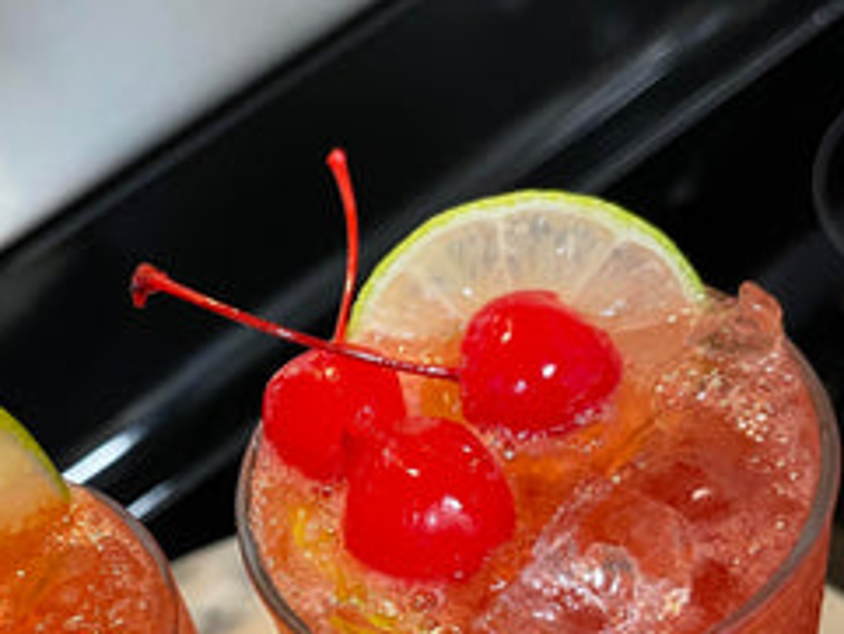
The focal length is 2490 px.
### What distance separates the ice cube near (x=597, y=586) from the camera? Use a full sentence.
The ice cube near (x=597, y=586) has a depth from the camera of 35.4 cm.

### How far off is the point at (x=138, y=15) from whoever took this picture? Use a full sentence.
The depth of the point at (x=138, y=15) is 51.4 cm.

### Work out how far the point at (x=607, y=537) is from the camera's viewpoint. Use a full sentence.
Relative to the camera, the point at (x=607, y=537) sits at a depth of 35.7 cm.

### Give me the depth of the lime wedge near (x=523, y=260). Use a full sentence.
The camera depth at the lime wedge near (x=523, y=260) is 38.7 cm.

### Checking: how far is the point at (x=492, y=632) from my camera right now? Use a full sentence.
The camera sees the point at (x=492, y=632) at a depth of 35.9 cm.

